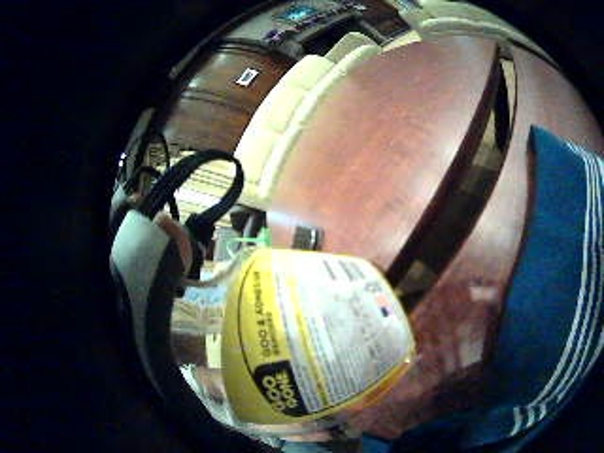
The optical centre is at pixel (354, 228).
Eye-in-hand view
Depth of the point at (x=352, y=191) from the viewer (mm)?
Around 121 mm.
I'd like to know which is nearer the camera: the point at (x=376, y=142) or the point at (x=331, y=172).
Pretty sure it's the point at (x=376, y=142).
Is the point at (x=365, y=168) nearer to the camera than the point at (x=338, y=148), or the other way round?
The nearer one is the point at (x=365, y=168).
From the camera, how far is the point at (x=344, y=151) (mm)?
Estimated at 140 mm.
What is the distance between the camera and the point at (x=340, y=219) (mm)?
Maybe 124 mm.
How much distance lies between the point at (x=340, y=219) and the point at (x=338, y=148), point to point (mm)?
I get 81 mm.
